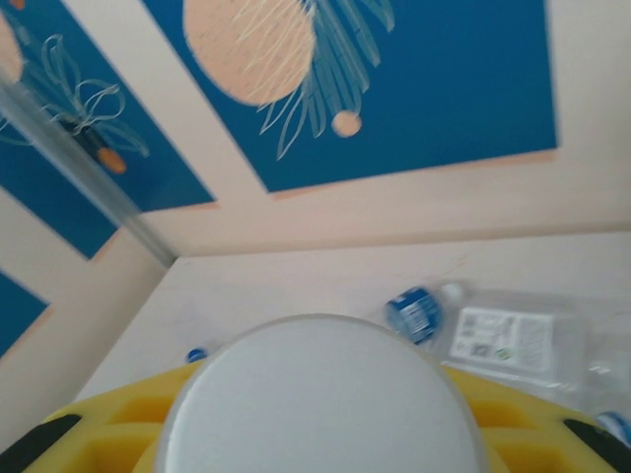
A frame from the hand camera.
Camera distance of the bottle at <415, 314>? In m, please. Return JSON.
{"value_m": 0.434}
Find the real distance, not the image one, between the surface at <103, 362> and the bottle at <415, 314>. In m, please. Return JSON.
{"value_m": 0.625}
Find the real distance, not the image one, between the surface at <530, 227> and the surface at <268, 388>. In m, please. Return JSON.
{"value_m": 0.532}
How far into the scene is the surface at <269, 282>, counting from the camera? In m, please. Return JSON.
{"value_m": 0.686}
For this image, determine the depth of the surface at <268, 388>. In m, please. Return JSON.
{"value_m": 0.061}
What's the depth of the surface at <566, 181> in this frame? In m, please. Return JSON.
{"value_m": 0.442}
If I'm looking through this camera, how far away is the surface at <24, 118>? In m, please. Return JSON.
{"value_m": 0.694}
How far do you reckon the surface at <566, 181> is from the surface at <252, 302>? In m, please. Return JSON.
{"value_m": 0.488}
